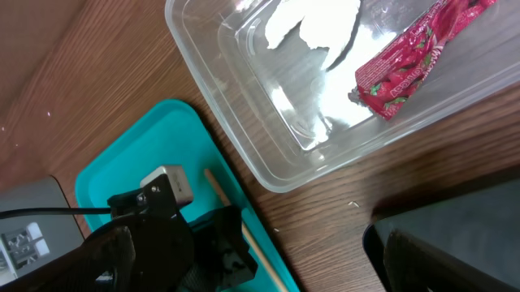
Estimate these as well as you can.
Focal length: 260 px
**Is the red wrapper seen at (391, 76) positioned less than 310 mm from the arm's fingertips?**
Yep.

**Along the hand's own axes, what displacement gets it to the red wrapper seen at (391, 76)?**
109 mm right / 33 mm up / 149 mm forward.

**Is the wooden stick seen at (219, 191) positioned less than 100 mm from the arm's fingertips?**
Nope.

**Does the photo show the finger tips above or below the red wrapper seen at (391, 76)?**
Below.

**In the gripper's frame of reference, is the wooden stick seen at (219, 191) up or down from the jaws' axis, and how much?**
127 mm down.

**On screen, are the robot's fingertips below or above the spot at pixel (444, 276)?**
Above.

